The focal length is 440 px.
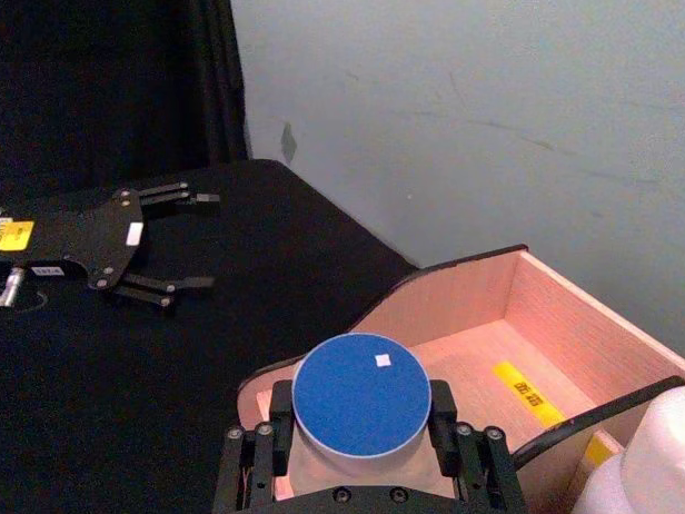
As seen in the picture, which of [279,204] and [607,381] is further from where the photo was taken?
[279,204]

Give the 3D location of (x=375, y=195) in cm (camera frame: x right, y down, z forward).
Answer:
(4.1, -7.8, 55.4)

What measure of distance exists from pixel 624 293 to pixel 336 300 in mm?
256

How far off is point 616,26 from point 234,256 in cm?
42.5

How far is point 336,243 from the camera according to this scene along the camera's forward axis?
557 millimetres

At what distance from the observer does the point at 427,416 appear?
14.0 centimetres

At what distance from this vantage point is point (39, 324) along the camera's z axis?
0.425 metres

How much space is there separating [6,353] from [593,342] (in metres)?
0.468

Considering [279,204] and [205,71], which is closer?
[279,204]

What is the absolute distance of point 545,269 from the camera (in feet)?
0.845

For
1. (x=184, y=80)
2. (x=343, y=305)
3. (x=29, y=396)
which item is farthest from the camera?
(x=184, y=80)

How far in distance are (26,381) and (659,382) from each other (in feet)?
1.454

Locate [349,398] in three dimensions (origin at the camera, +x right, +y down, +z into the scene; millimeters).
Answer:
(2, 47, 144)

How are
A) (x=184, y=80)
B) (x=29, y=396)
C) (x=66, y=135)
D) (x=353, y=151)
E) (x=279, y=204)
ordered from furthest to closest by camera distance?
(x=184, y=80) > (x=66, y=135) > (x=279, y=204) > (x=353, y=151) > (x=29, y=396)

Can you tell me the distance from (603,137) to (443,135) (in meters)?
0.156

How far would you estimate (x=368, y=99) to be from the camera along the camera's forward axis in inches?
19.86

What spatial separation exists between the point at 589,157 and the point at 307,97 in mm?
449

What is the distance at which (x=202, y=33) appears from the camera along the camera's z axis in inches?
31.70

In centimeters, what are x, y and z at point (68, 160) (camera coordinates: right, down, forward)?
(-50.2, -17.6, 79.4)

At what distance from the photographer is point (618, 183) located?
278mm

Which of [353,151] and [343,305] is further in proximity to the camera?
[353,151]

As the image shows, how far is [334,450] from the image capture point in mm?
132

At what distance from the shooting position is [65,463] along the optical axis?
30.2 centimetres
